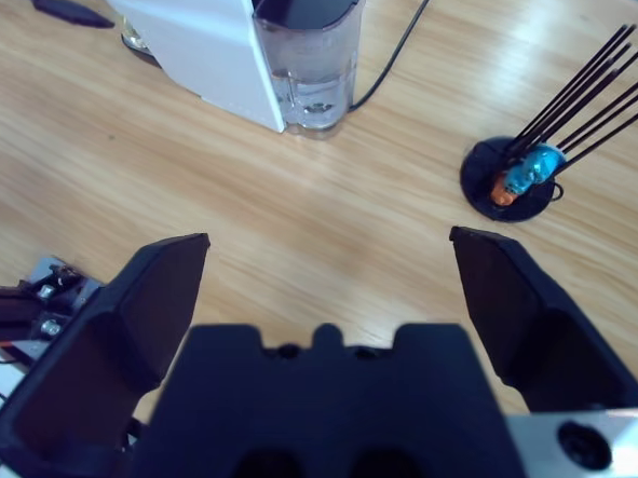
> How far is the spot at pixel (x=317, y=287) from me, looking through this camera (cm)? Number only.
37.9
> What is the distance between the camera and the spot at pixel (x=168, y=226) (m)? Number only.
0.409
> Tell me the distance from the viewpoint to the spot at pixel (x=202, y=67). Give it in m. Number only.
0.365
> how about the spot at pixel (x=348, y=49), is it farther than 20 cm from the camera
Yes.
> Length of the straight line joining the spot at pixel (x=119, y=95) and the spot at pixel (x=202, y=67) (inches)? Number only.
6.7
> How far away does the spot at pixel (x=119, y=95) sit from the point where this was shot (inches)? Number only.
17.9
